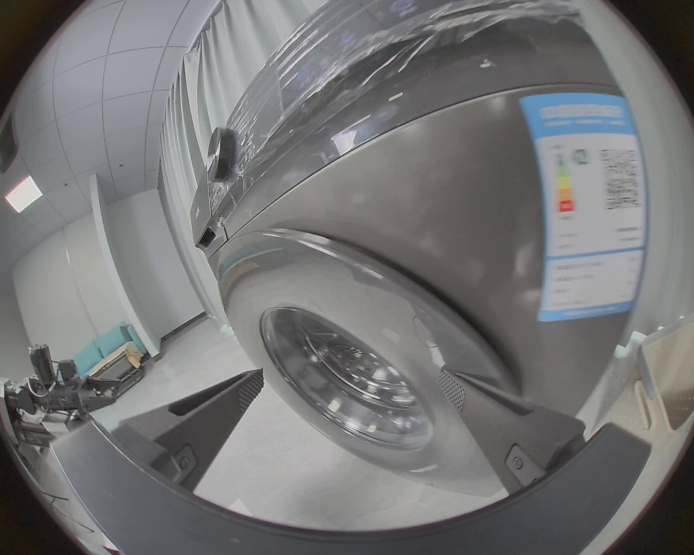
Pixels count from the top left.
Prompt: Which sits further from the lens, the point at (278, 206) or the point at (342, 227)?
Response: The point at (278, 206)

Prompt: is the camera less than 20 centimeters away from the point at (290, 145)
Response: Yes

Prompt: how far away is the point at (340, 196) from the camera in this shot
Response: Approx. 11 centimeters

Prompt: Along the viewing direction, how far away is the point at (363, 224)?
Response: Approx. 11 centimeters

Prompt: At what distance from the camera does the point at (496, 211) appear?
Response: Approx. 7 centimeters

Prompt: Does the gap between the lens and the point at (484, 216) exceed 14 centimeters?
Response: No

